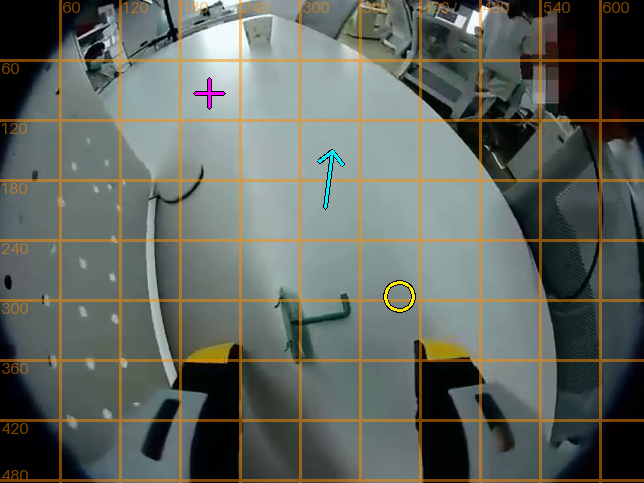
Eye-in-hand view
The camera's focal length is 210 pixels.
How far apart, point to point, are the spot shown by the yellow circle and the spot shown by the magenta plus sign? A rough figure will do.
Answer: 0.36 metres
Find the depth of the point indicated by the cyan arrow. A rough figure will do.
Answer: 0.18 metres
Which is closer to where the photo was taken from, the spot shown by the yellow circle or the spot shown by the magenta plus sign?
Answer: The spot shown by the yellow circle
